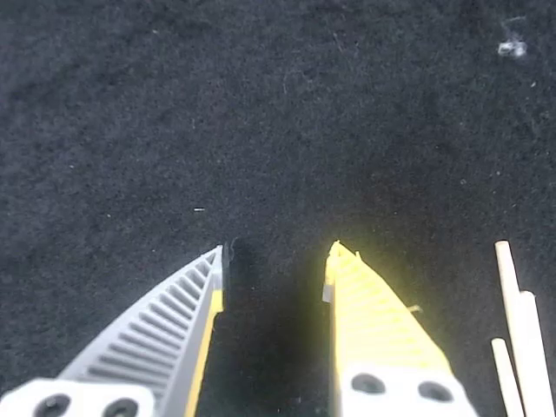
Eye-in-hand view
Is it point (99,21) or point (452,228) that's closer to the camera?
point (99,21)

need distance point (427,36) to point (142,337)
4.9 inches

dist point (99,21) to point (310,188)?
3.1 inches

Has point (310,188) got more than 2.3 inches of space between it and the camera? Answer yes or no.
yes

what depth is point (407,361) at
3.2 inches

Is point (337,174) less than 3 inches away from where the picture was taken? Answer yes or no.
no

